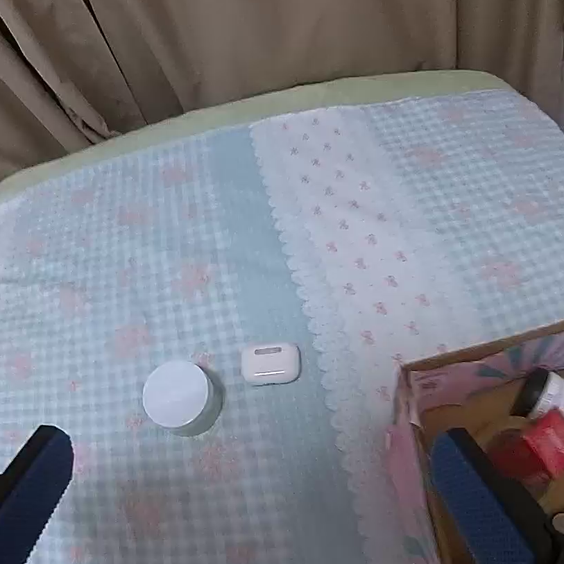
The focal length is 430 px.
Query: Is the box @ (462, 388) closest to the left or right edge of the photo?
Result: right
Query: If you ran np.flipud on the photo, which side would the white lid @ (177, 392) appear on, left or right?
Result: left
